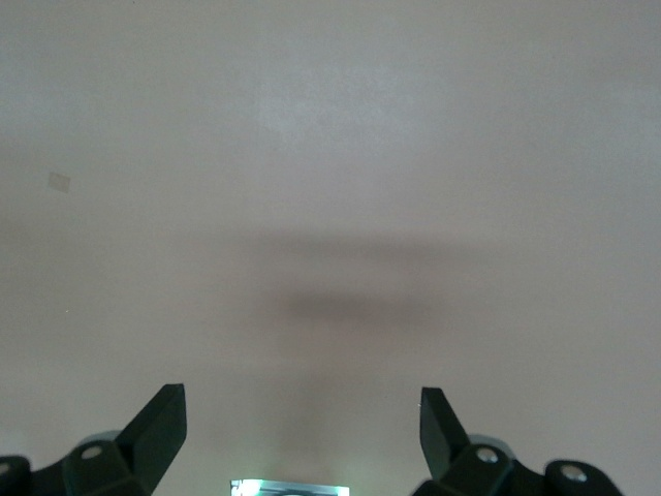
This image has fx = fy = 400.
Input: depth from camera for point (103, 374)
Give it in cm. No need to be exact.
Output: About 63 centimeters
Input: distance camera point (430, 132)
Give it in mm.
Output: About 533 millimeters
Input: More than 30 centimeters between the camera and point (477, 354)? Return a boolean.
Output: True
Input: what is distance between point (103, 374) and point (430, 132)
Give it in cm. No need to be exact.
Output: About 61 centimeters
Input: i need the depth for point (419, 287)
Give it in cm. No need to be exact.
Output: About 58 centimeters
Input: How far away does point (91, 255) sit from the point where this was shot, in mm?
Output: About 583 millimeters
